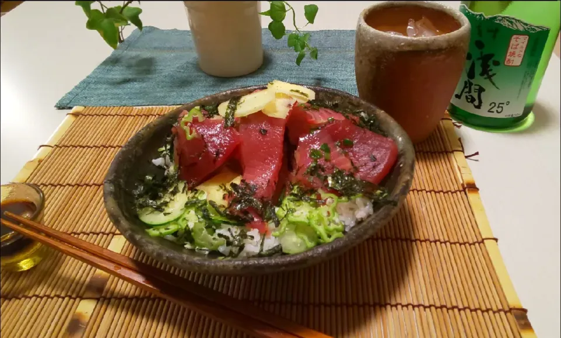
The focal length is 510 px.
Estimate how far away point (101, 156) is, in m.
0.420
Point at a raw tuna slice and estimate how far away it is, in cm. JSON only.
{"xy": [345, 153], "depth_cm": 32.0}
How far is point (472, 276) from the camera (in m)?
0.310
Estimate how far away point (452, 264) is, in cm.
31.8
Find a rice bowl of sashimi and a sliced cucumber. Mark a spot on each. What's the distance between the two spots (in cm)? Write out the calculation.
Rice bowl of sashimi: pixel (258, 178), depth ≈ 31.2 cm
Sliced cucumber: pixel (167, 212), depth ≈ 30.5 cm
Difference in the image plane ≈ 5.8 cm
Depth difference = 31.2 − 30.5 = 0.7 cm
Total distance = √(difference in the image plane² + depth difference²) = √(5.8² + 0.7²) = 5.8 cm
